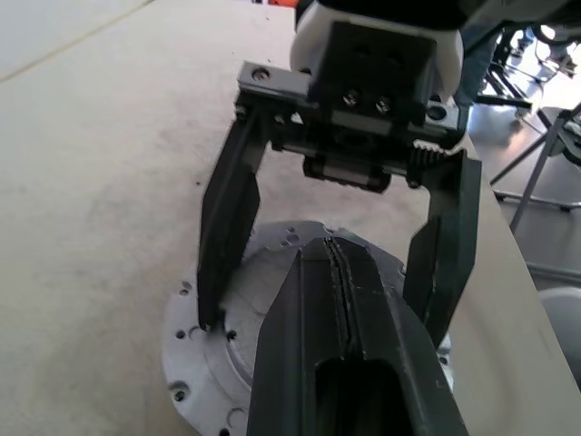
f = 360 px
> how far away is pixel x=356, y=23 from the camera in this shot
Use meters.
0.11m
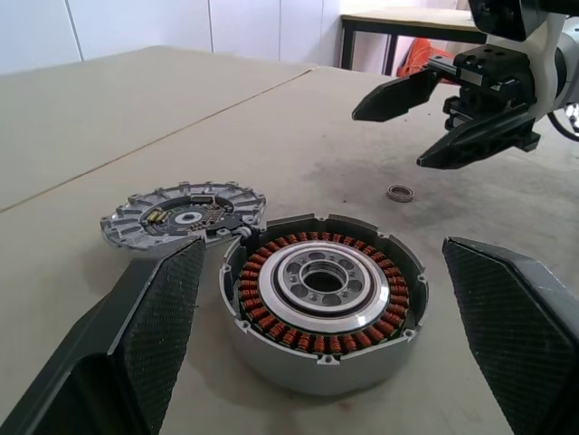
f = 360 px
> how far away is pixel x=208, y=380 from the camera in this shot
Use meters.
0.14m
